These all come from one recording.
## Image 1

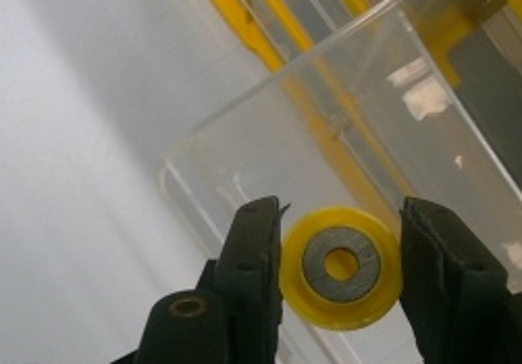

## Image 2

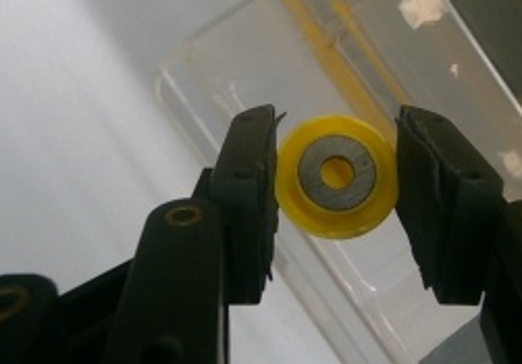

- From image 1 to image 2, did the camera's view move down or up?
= down
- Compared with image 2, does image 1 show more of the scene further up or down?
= up
